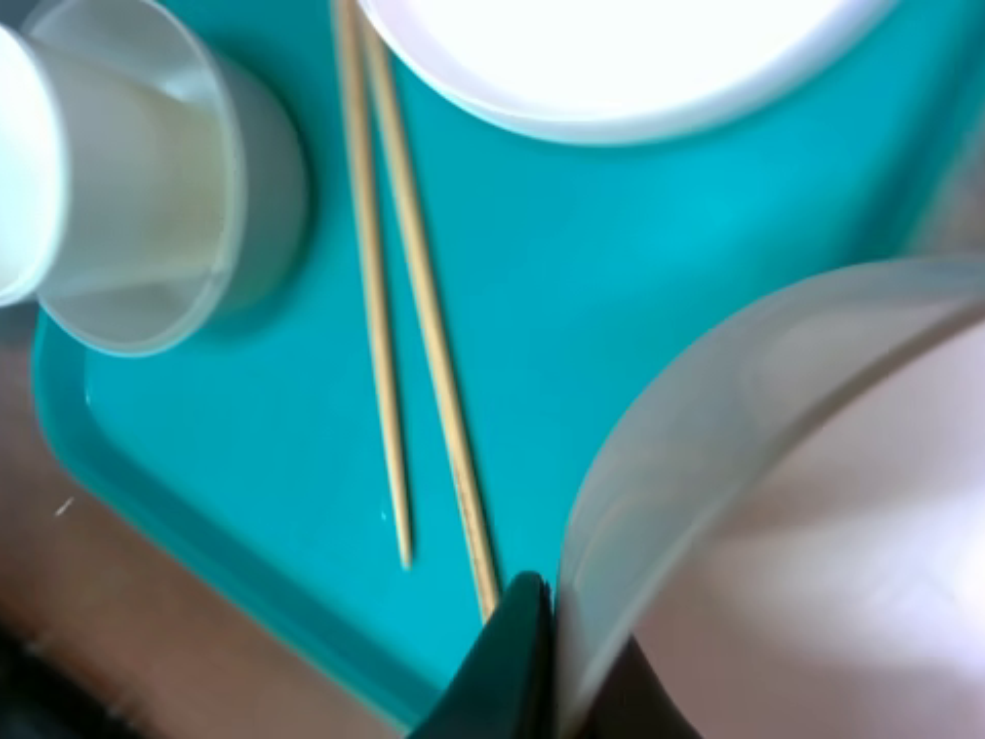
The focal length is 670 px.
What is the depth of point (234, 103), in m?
0.209
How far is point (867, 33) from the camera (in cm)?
17.9
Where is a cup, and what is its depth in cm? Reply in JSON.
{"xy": [64, 175], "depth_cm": 17.2}
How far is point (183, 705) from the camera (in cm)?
32.8
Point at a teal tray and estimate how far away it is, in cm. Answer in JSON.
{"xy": [608, 247], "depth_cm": 21.4}
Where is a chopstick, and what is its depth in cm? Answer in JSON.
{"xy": [358, 140], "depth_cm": 23.6}
